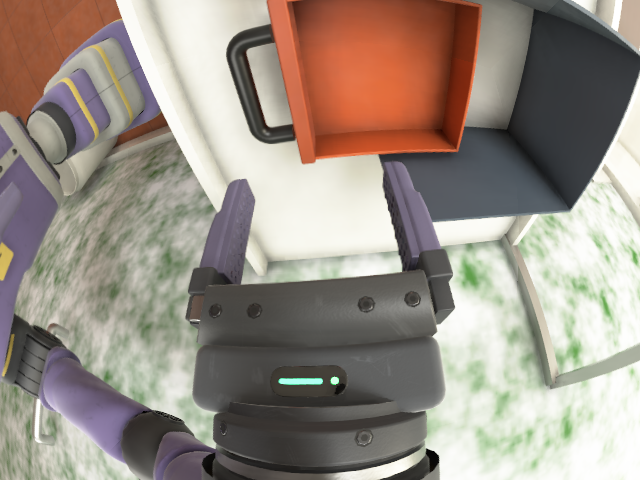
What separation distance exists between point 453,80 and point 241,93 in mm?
184

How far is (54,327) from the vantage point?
0.343 metres

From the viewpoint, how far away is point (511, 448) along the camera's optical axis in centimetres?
21.5

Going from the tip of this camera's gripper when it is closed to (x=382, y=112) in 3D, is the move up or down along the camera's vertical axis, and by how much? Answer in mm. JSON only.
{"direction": "up", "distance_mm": 93}

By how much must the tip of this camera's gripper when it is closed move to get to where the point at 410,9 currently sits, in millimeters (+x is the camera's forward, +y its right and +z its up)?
(7, 75, 154)

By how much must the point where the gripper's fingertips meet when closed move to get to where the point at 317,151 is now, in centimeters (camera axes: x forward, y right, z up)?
(9.6, 0.0, 5.1)

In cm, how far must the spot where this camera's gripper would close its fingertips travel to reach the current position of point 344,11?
15.0

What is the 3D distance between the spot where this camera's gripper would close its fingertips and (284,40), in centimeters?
10.5

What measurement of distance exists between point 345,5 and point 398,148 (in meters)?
0.135

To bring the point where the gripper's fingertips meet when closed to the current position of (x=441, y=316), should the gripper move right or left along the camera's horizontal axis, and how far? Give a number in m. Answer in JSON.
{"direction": "right", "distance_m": 0.043}

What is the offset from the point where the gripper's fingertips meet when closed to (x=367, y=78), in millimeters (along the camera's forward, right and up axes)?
(63, 44, 113)

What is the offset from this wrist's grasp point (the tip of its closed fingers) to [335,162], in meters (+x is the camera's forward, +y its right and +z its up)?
(0.173, 0.021, 0.064)

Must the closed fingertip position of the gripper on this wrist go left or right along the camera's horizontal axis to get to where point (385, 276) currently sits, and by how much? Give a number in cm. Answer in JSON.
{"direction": "right", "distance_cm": 2.1}

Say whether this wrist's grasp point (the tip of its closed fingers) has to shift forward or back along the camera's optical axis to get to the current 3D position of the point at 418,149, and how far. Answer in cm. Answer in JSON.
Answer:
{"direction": "forward", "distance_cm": 8.3}

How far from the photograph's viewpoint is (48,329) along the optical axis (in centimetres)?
32.7

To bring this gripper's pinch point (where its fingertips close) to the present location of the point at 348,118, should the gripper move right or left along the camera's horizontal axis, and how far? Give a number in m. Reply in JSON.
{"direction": "right", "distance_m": 0.030}

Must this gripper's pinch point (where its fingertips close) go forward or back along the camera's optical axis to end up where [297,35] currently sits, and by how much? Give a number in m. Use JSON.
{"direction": "forward", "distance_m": 0.027}

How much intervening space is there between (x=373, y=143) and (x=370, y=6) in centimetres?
12.6

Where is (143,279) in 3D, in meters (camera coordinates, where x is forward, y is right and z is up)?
(0.494, -0.418, -0.093)

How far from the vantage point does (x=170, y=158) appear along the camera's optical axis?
2.653ft
